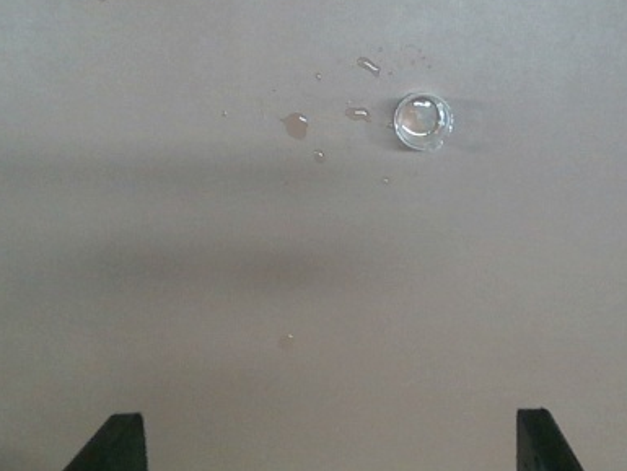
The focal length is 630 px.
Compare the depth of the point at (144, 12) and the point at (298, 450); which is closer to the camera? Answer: The point at (144, 12)
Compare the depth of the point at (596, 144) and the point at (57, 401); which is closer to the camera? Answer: The point at (596, 144)
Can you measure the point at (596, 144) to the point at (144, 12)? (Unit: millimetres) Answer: 449 mm
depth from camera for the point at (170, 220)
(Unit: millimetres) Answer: 642 mm
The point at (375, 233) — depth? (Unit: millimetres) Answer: 626 mm
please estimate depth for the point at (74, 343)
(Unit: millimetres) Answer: 686 mm
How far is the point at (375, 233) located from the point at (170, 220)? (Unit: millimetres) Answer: 204 mm
